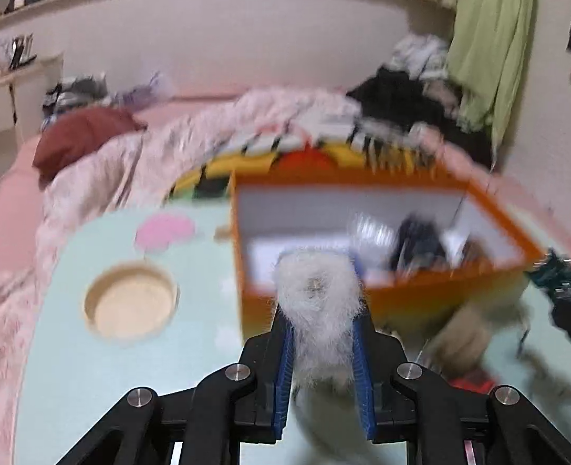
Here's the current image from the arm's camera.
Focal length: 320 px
If you stretched a string from the surface at (x=99, y=269) straight to the surface at (x=71, y=275), how long would it be in centimeters? Format: JSON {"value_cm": 2.9}
If I'm looking through this camera, how far away is the surface at (x=550, y=391) in centimeters? Format: JSON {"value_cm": 16.3}
At what distance from the camera does the surface at (x=484, y=128) appear in centimeters? Format: JSON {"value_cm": 99.5}
Give me the range from the camera to the surface at (x=497, y=226). Measure in centimeters. Format: JSON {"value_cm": 24.0}
Depth comparison between the surface at (x=221, y=271) and the surface at (x=315, y=406): which is farther? Format: JSON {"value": "surface at (x=221, y=271)"}
Need depth of the surface at (x=99, y=269) from the camera. Measure in centimeters. Format: JSON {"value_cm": 24.4}
